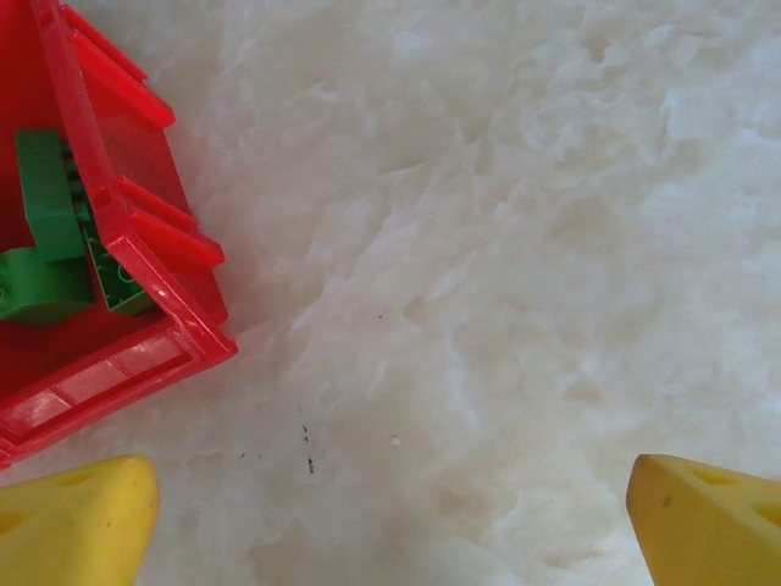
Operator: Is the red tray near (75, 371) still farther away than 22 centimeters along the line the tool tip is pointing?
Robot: no
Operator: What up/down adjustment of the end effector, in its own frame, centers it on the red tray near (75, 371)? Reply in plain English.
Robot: In gripper coordinates, the vertical correction needed to align with the red tray near (75, 371) is 4.0 centimeters down.
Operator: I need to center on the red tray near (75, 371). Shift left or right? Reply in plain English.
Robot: With respect to the fingers, the red tray near (75, 371) is located on the left.
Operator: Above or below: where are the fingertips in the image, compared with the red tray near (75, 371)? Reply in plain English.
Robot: In the image, the fingertips are below the red tray near (75, 371).
